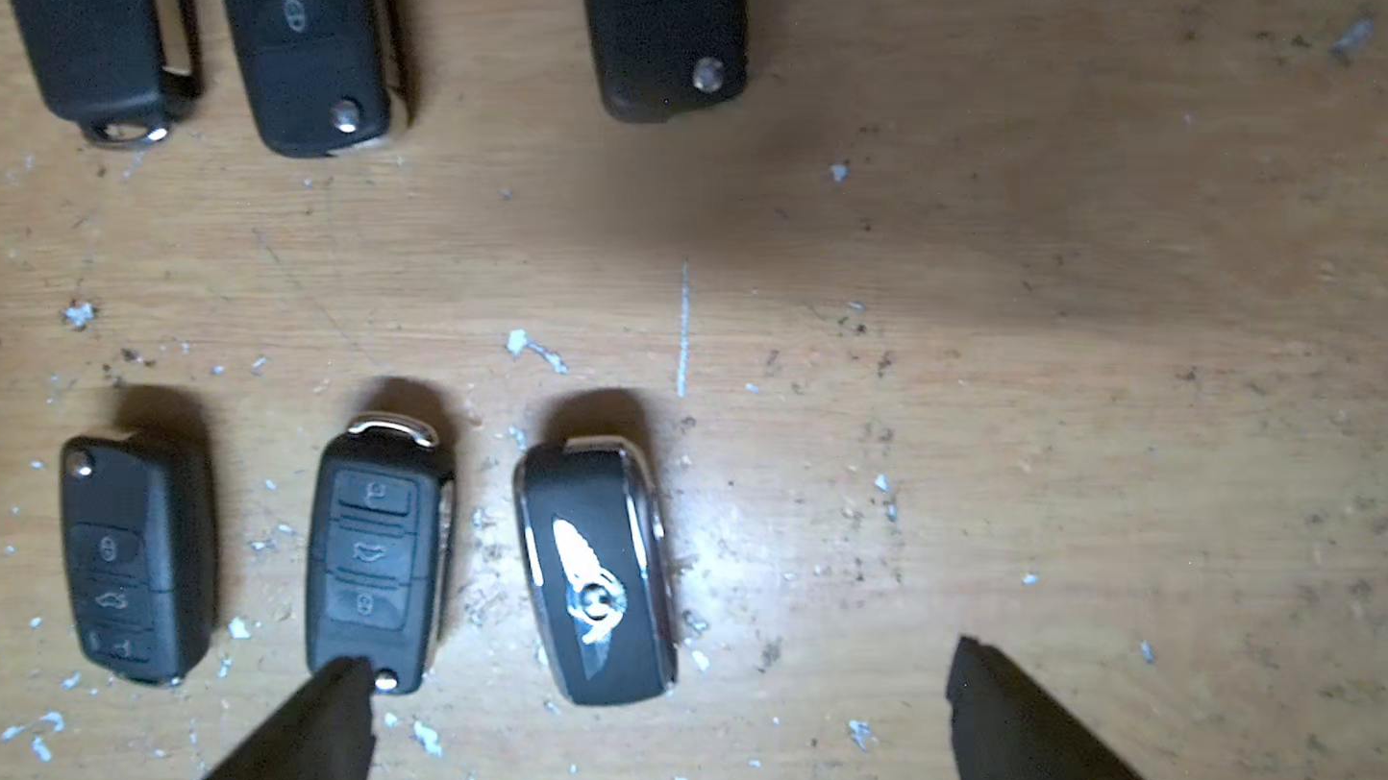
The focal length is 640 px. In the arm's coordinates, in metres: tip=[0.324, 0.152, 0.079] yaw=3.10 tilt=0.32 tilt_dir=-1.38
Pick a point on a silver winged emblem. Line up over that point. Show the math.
Silver winged emblem: at (599, 576)
Going straight down, the gripper lands at: (670, 486)
Error right in the picture ≈ -0.015 m
Error up in the picture ≈ -0.015 m
Picture right, in the arm's axes = (cos(yaw), sin(yaw)) = (cos(3.10), sin(3.10)) = (-0.999, 0.042)
Picture up, in the arm's axes = (-sin(yaw), cos(yaw)) = (-0.042, -0.999)
Move = error right * picture right + error up * picture up = -0.015 * (-0.999, 0.042) + (-0.015) * (-0.042, -0.999) = (0.016, 0.014) m
Goal = tip + move = (0.324, 0.152) + (0.016, 0.014) = (0.340, 0.166) m
Distance to move = sqrt(0.016^2 + 0.014^2) = 0.021 m
Lined up before the move (within 0.02 m)? 0.021 >= 0.02, so no
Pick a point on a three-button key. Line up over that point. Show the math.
Three-button key: at (373, 548)
Going straight down, the gripper lands at: (670, 486)
Error right in the picture ≈ -0.072 m
Error up in the picture ≈ -0.011 m
Picture right, in the arm's axes = (cos(yaw), sin(yaw)) = (cos(3.10), sin(3.10)) = (-0.999, 0.042)
Picture up, in the arm's axes = (-sin(yaw), cos(yaw)) = (-0.042, -0.999)
Move = error right * picture right + error up * picture up = -0.072 * (-0.999, 0.042) + (-0.011) * (-0.042, -0.999) = (0.072, 0.008) m
Goal = tip + move = (0.324, 0.152) + (0.072, 0.008) = (0.396, 0.160) m
Distance to move = sqrt(0.072^2 + 0.008^2) = 0.072 m
Lined up before the move (within 0.02 m)? 0.072 >= 0.02, so no
